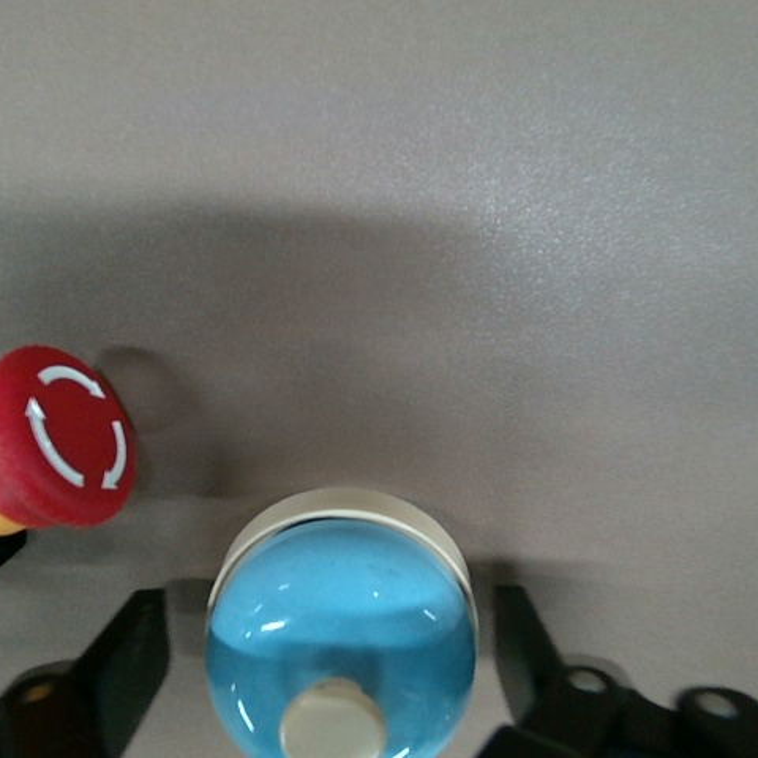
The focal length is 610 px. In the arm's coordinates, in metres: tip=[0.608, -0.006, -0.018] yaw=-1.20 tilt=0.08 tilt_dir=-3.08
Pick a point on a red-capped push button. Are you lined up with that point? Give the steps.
Red-capped push button: pixel (43, 441)
Going straight down, the gripper lands at: (329, 603)
Offset right in the picture ≈ -0.050 m
Offset up in the picture ≈ 0.057 m
Picture right, in the arm's axes = (cos(yaw), sin(yaw)) = (cos(-1.20), sin(-1.20)) = (0.362, -0.932)
Picture up, in the arm's axes = (-sin(yaw), cos(yaw)) = (0.932, 0.362)
Move = offset right · picture right + offset up · picture up = -0.050 · (0.362, -0.932) + 0.057 · (0.932, 0.362) = (0.035, 0.067) m
Target = tip + move = (0.608, -0.006) + (0.035, 0.067) = (0.643, 0.061) m
Distance to move = √(0.035² + 0.067²) = 0.076 m
Lined up (within 0.02 m)? 0.076 ≥ 0.02, so no
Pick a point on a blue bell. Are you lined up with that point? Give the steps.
Blue bell: pixel (345, 630)
Going straight down, the gripper lands at: (329, 603)
Offset right in the picture ≈ 0.007 m
Offset up in the picture ≈ 0.020 m, ignoring height (the point only appears below the landing spot because of the viewpoint)
Picture right, in the arm's axes = (cos(yaw), sin(yaw)) = (cos(-1.20), sin(-1.20)) = (0.362, -0.932)
Picture up, in the arm's axes = (-sin(yaw), cos(yaw)) = (0.932, 0.362)
Move = offset right · picture right + offset up · picture up = 0.007 · (0.362, -0.932) + 0.020 · (0.932, 0.362) = (0.021, 0.001) m
Target = tip + move = (0.608, -0.006) + (0.021, 0.001) = (0.629, -0.005) m
Distance to move = √(0.021² + 0.001²) = 0.021 m
Lined up (within 0.02 m)? 0.021 ≥ 0.02, so no
